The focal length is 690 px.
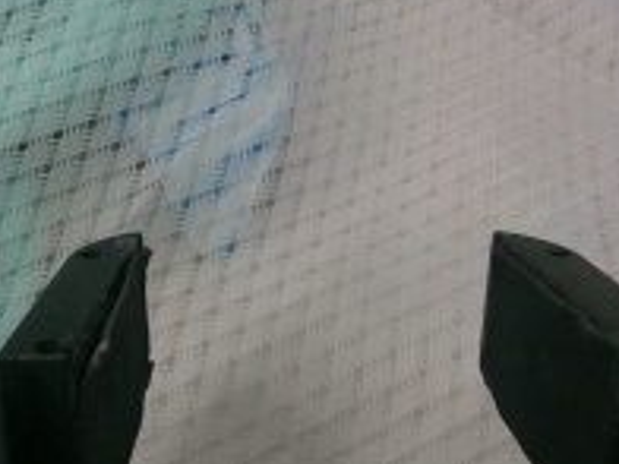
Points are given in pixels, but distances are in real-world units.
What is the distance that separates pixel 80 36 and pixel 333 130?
0.231 feet

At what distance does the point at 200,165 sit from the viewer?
16.8 cm

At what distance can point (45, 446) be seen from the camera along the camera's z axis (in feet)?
0.22

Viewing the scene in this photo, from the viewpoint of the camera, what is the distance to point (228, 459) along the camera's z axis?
0.450ft

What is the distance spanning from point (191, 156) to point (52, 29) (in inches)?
2.03

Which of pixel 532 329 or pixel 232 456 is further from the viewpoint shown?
pixel 232 456

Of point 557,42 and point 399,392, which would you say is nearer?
point 399,392

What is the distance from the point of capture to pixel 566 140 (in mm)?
174

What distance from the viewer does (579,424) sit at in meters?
0.08

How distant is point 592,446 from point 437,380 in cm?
6.7

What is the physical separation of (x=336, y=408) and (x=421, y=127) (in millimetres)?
74

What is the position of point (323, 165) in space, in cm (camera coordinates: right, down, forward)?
(0.3, -1.6, 16.9)

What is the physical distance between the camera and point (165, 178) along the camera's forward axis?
0.17 m

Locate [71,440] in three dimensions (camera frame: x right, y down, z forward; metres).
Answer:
(-0.024, 0.021, 0.068)

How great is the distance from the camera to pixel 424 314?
0.15 m

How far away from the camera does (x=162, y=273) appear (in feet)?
0.51

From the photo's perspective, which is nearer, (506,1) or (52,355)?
(52,355)

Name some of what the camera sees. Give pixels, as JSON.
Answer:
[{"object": "mesh", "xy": [541, 93]}]
